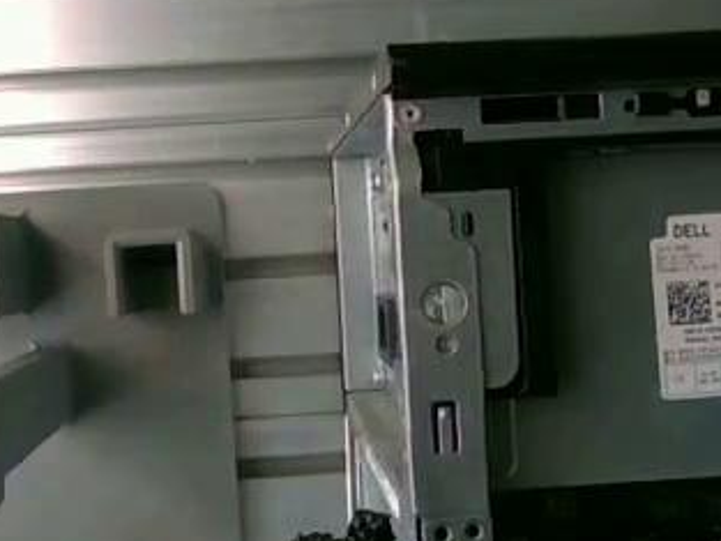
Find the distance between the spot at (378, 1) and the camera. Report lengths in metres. About 0.37 m.
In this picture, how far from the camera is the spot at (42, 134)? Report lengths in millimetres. About 354 mm.
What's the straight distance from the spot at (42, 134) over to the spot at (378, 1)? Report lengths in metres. About 0.15 m.
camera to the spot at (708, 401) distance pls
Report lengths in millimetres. About 221 mm.
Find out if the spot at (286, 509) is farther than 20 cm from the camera Yes.
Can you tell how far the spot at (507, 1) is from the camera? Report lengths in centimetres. About 37 cm.
